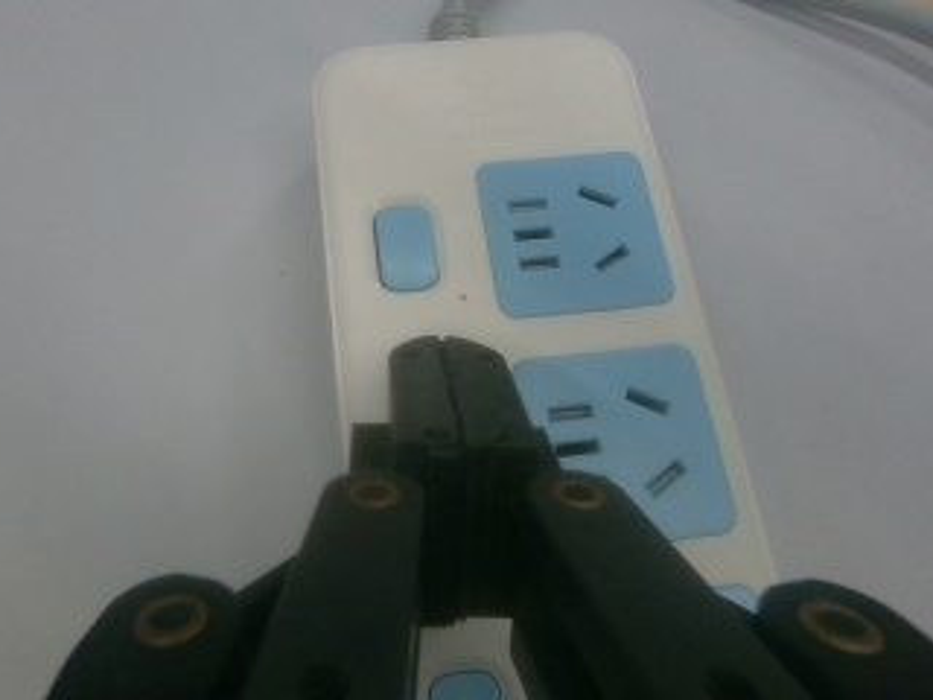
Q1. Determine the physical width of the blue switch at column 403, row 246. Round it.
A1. around 1 cm

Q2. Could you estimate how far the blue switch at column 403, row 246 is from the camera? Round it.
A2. around 12 cm

